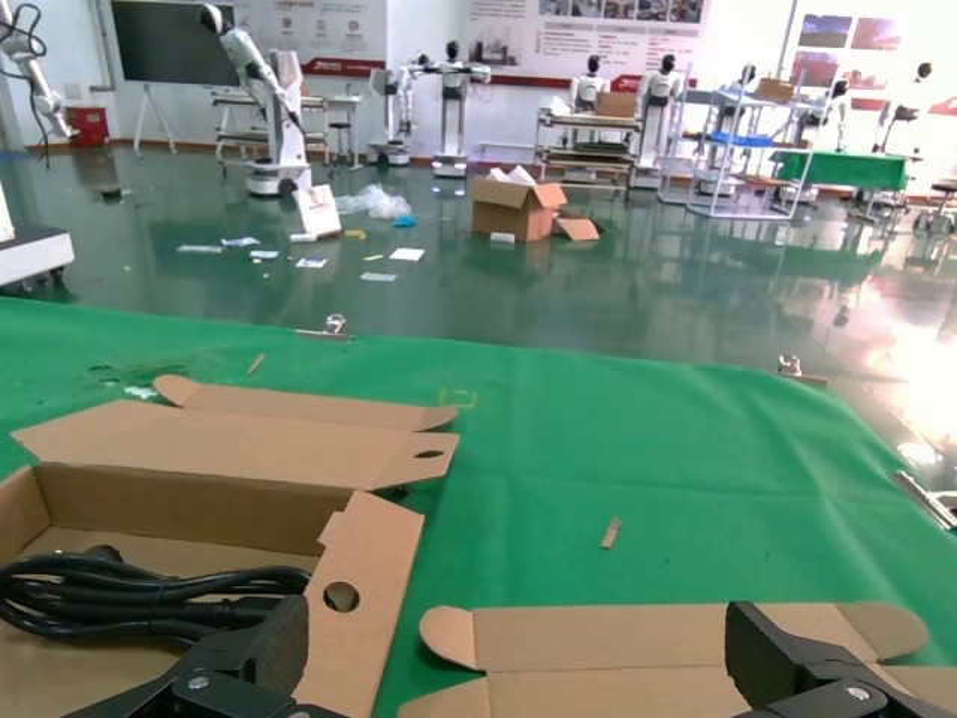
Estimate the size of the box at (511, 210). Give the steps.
Actual size ≈ 59.1 cm
Edge pixels: (472, 207), (554, 214)
Size in the image = √((554 - 472)² + (214 - 207)²) = 82 px
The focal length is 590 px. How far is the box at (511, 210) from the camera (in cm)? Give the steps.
Depth = focal length × actual size / size in the image = 590 × 59.1 / 82 = 425.2 cm
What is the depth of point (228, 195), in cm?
469.6
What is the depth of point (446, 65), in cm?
519.4
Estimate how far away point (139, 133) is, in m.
5.57
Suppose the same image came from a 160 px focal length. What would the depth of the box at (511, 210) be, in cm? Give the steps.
Depth = focal length × actual size / size in the image = 160 × 59.1 / 82 = 115.3 cm
